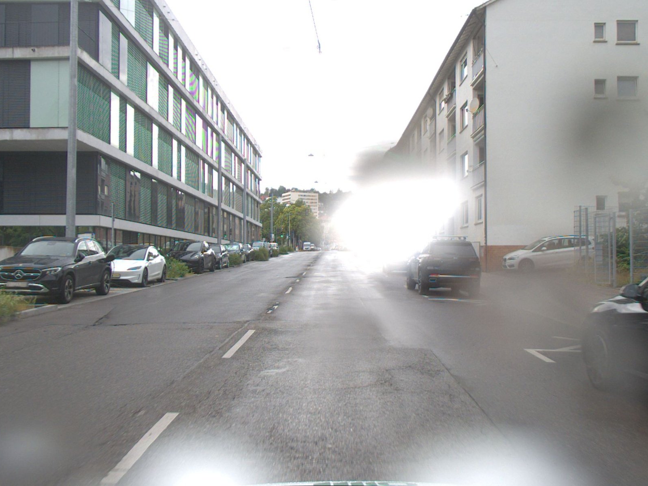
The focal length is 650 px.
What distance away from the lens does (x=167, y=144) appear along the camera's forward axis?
46.9 meters

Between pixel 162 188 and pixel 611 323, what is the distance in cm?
4117

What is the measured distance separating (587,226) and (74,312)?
1947 cm

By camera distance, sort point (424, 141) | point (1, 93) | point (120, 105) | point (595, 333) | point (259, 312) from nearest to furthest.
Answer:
point (595, 333) → point (259, 312) → point (1, 93) → point (120, 105) → point (424, 141)

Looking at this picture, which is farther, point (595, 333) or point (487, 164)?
point (487, 164)

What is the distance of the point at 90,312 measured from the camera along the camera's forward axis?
54.9 ft

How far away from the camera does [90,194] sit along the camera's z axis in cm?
3313

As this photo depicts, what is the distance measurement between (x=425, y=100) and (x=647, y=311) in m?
45.5

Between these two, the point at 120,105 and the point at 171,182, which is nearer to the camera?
the point at 120,105

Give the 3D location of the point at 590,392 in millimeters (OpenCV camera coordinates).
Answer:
(3111, 1662, 7608)

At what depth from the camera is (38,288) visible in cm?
1637

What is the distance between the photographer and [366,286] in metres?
25.9

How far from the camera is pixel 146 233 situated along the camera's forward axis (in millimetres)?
40534

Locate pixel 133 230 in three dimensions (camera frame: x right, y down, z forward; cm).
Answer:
(-1101, -70, 3781)

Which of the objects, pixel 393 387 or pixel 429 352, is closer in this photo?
pixel 393 387

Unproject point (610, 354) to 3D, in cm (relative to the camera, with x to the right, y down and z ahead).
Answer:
(319, 119, 726)

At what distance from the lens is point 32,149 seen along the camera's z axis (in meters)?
31.5

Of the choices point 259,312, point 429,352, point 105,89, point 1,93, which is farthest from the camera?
point 105,89

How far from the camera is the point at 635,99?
3272 cm

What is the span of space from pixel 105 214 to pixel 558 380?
29.8 meters

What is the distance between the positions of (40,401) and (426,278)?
601 inches

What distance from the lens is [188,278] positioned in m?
29.9

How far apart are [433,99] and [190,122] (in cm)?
2020
